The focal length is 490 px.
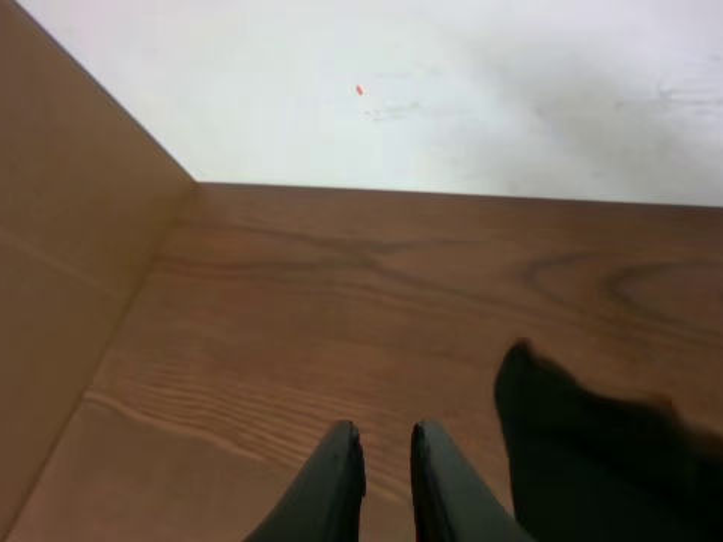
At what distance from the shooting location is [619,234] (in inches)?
19.83

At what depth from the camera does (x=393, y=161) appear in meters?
0.587

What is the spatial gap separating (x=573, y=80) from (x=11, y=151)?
58.0 cm

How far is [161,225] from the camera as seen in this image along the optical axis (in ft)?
2.425

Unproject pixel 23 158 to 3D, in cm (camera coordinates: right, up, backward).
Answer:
(-37.5, 12.5, -55.8)

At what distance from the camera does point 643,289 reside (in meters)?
0.468

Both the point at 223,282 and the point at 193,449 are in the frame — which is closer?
the point at 193,449

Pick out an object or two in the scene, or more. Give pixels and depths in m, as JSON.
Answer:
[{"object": "wooden side panel", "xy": [5, 301], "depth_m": 0.561}, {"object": "white wall", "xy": [505, 91], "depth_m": 0.442}, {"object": "clothes", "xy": [624, 467], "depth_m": 0.404}]

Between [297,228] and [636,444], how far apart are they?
462 mm

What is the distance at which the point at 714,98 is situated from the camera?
38.0 cm

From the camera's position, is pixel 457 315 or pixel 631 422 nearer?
pixel 631 422

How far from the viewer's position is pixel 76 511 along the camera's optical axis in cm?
57.3

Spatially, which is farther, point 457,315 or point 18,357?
point 18,357

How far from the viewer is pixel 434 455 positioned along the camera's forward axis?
0.076 m

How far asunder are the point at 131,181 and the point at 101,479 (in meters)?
0.381

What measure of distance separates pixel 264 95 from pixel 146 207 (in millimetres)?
276

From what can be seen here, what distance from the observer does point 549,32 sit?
37.8 cm

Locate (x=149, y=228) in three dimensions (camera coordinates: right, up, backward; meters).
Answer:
(-0.304, 0.062, -0.721)
